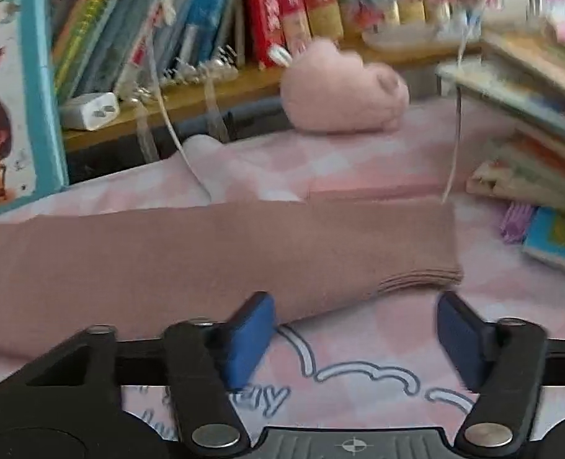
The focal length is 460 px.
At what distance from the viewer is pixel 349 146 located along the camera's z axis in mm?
366

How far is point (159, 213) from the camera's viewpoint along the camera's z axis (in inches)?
12.18

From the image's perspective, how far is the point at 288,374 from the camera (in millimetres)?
193

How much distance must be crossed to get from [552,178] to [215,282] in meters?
0.196

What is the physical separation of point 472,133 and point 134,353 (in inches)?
13.00

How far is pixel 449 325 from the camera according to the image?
113 mm

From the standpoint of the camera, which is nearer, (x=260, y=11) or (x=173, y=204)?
(x=173, y=204)

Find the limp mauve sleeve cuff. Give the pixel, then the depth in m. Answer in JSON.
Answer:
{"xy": [417, 243], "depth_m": 0.237}

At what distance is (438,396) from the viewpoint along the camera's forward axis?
167 mm

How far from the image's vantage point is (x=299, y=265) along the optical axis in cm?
23.9

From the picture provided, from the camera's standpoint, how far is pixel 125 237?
298mm

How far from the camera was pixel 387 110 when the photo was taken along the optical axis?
371 millimetres

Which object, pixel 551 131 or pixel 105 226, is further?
pixel 105 226

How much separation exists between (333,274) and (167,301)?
0.084m

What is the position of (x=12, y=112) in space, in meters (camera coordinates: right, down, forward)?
(-0.262, -0.103, 0.378)

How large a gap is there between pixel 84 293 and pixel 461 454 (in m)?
0.231

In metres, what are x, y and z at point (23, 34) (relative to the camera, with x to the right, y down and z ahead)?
(-0.255, -0.175, 0.363)

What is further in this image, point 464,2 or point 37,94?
point 464,2
